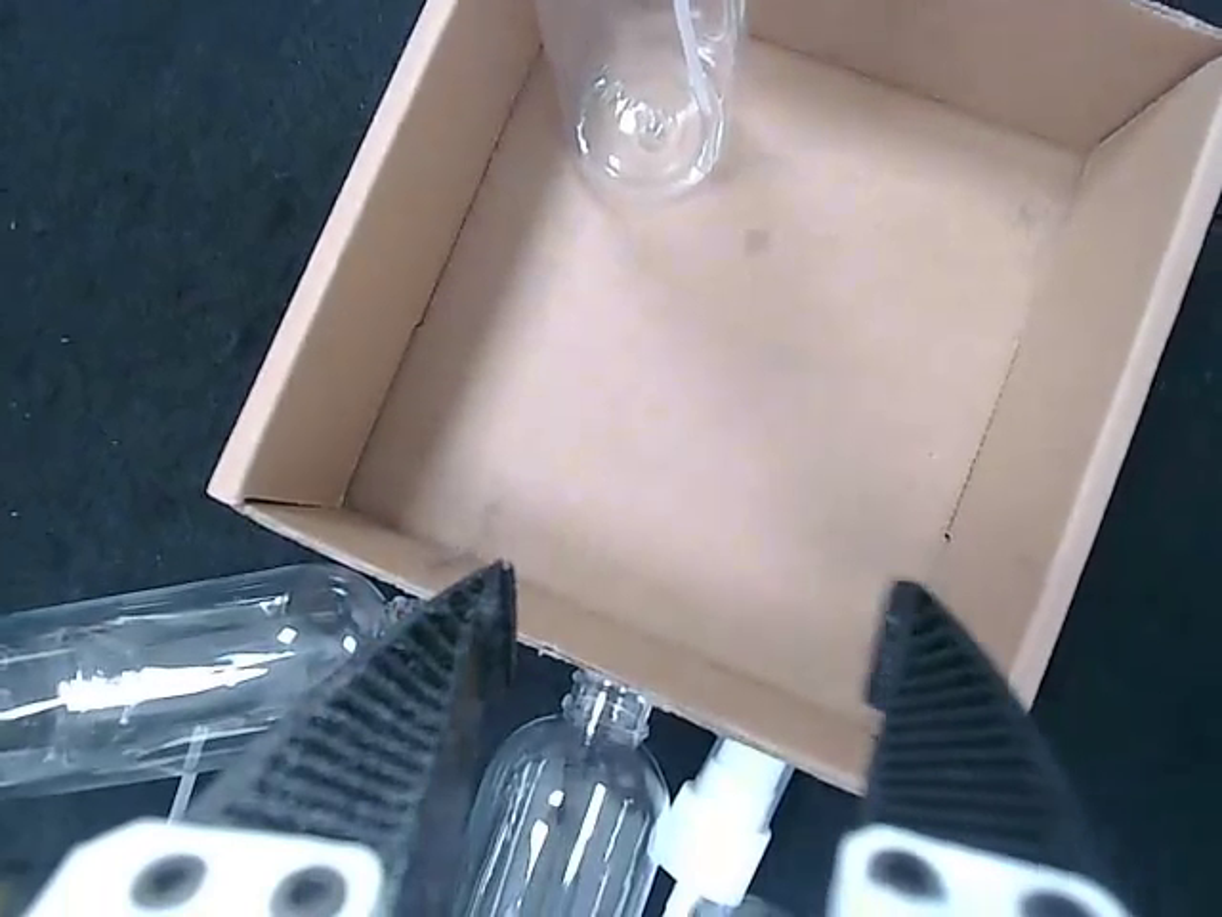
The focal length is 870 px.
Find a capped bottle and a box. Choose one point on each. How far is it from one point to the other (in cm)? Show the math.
Capped bottle: at (640, 86), depth ≈ 21.6 cm
Box: at (764, 383), depth ≈ 21.2 cm
Offset across the image ≈ 8.0 cm
Depth offset = 21.6 − 21.2 = 0.4 cm
Distance = √(offset across the image² + depth offset²) = √(8.0² + 0.4²) = 8.0 cm
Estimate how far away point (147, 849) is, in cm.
7.7
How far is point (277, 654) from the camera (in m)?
0.19
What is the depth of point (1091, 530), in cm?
15.3
